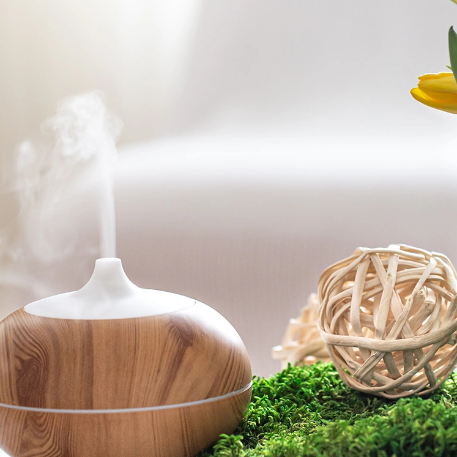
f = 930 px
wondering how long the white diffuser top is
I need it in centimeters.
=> 8.9 cm
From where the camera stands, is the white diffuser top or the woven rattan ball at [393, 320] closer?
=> The white diffuser top
